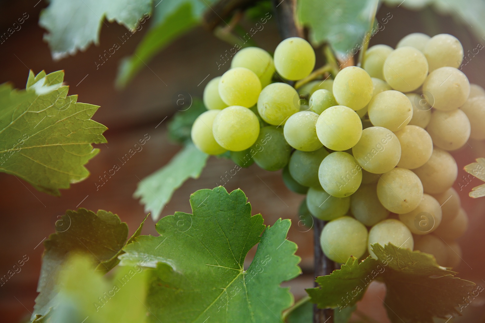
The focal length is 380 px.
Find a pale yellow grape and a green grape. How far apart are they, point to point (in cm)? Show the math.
Pale yellow grape: pixel (235, 128), depth ≈ 14.9 cm
Green grape: pixel (377, 150), depth ≈ 13.4 cm
Gap across the image ≈ 5.1 cm
Depth gap = 14.9 - 13.4 = 1.5 cm
Total distance = √(gap across the image² + depth gap²) = √(5.1² + 1.5²) = 5.3 cm
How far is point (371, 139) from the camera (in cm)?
13.7
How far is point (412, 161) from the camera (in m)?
0.143
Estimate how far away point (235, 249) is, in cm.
15.2
